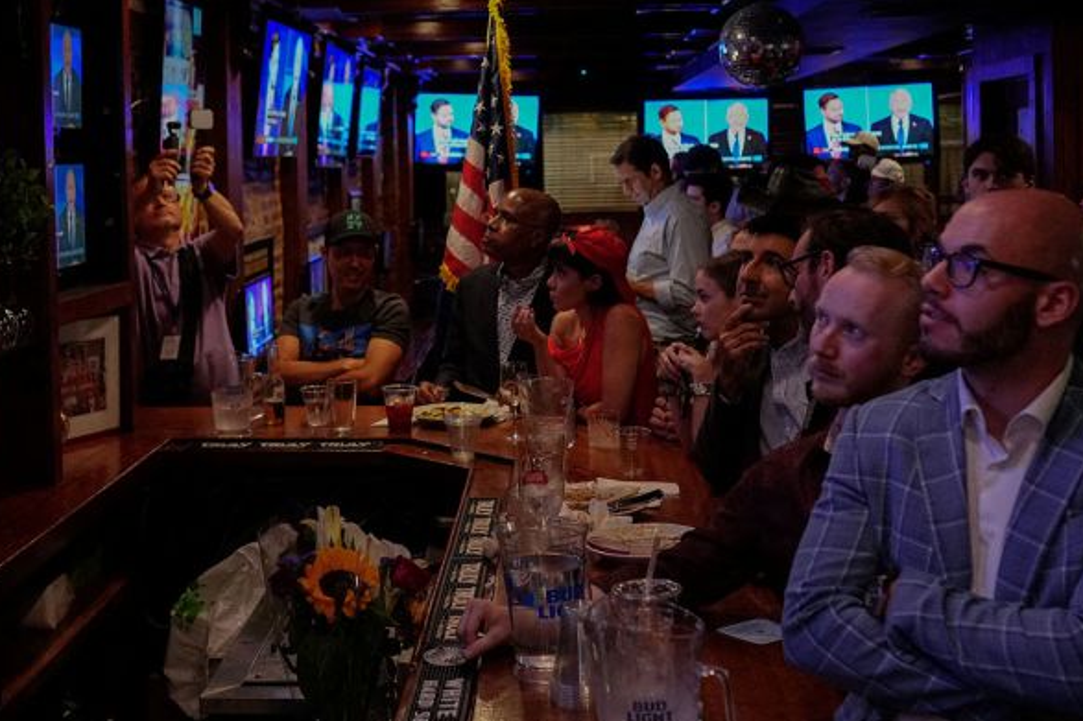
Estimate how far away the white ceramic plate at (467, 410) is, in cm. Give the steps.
Endpoints: (412, 415), (509, 414)
Physical size ~ 34.0 cm
Size in the image = sqrt((509 - 412)**2 + (415 - 414)**2) = 97 px
Focal length ~ 1420 px
Depth = focal length * physical size / size in the image = 1420 * 34.0 / 97 = 497.7 cm
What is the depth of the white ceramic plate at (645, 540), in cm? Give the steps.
Endpoints: (586, 540), (678, 540)
Physical size ~ 20.5 cm
Size in the image = 678 - 586 = 92 px
Depth = focal length * physical size / size in the image = 1420 * 20.5 / 92 = 316.4 cm
